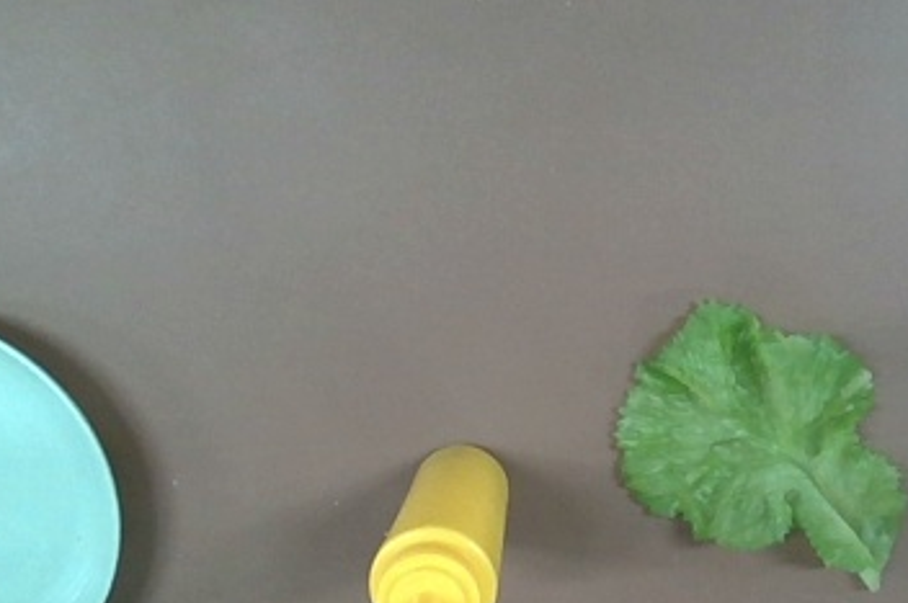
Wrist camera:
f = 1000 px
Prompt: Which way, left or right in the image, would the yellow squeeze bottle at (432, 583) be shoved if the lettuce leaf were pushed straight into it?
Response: Left

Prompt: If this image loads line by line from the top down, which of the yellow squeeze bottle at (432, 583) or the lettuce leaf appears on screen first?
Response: The lettuce leaf

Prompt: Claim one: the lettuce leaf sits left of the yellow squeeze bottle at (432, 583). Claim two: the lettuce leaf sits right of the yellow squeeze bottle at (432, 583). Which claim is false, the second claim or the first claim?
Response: The first claim

